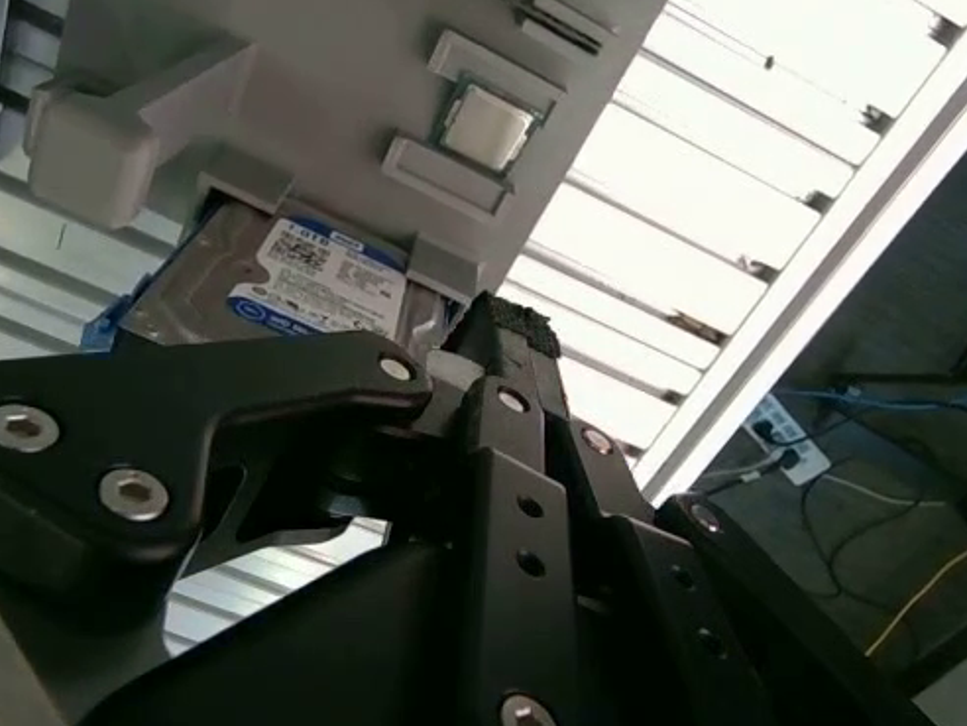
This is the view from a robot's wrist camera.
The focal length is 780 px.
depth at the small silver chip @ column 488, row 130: 33 cm
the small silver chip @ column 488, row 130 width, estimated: 3 cm
